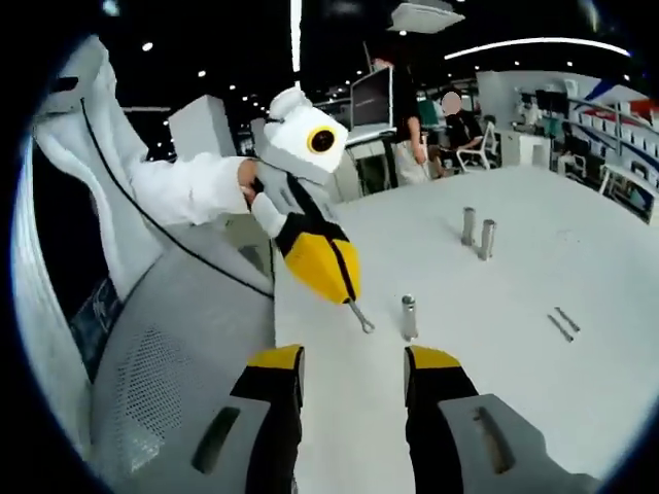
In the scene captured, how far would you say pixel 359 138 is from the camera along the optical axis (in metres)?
0.621

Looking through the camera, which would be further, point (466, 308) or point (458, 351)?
point (466, 308)

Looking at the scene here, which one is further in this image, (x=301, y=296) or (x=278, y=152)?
(x=301, y=296)

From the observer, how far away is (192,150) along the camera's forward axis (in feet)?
10.144

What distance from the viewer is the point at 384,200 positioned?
58.3 cm

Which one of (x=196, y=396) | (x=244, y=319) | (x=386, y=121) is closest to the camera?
(x=196, y=396)

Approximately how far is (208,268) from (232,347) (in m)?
0.116

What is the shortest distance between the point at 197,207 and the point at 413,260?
33.1cm

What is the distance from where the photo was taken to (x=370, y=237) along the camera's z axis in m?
0.433

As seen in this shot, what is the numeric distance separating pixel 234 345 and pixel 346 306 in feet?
0.545

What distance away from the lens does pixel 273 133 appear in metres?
0.155

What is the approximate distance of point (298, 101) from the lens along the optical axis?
0.529 feet

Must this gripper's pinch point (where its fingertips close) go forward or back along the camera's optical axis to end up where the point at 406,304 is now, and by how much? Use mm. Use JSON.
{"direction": "forward", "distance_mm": 65}

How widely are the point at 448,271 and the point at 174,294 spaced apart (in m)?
0.376

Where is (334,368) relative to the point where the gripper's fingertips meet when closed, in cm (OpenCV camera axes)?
(-1.3, 6.6, 8.9)

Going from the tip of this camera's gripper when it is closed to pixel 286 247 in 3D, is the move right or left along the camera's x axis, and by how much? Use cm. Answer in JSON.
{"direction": "left", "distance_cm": 4.1}

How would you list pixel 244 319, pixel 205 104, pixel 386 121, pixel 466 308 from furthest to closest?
pixel 205 104
pixel 386 121
pixel 244 319
pixel 466 308

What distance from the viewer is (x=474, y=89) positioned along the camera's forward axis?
10.420ft

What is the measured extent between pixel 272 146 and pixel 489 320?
28.9 cm

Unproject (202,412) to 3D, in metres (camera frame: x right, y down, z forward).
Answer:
(-0.148, 0.169, 0.146)

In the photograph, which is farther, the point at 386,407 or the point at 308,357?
the point at 308,357

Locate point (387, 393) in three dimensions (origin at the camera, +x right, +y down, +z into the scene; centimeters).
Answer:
(4.3, 13.7, 17.6)

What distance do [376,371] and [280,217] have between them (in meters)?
0.176

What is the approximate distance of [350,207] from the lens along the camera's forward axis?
588mm

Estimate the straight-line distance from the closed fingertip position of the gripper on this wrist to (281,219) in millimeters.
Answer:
95

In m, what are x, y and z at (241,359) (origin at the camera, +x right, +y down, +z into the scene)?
(-0.137, 0.146, 0.248)

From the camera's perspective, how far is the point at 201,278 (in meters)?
0.253
